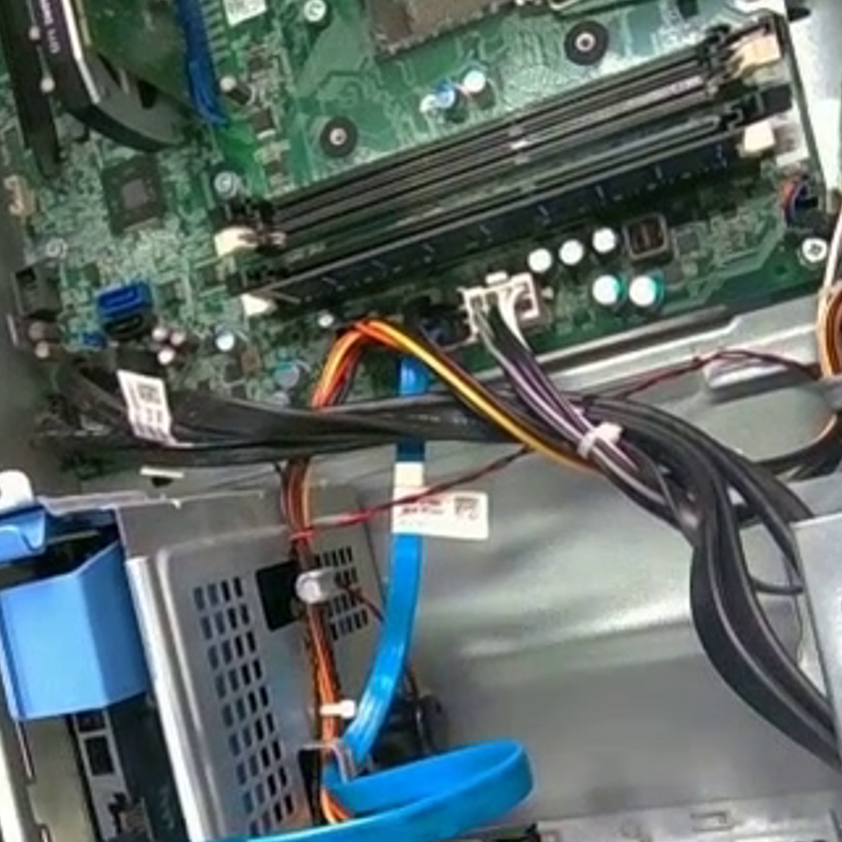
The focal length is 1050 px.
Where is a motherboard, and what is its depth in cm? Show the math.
Position in the image: (292, 116)
Opposite edges: (1, 149), (811, 149)
Apparent size = 811 - 1 = 810 px
Real size: about 25.6 cm
Depth = focal length * real size / apparent size = 1050 * 25.6 / 810 = 33.2 cm
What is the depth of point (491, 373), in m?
0.262
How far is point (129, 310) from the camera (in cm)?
34.1
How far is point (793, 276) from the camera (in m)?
0.274
